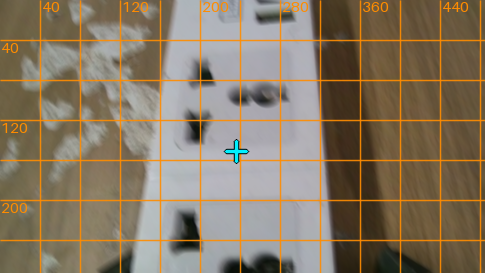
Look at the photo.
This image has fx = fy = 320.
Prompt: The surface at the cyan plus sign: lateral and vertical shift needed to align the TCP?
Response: 0.3 inches left and 1.4 inches up

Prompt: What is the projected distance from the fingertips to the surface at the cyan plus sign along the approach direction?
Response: approximately 0.3 inches

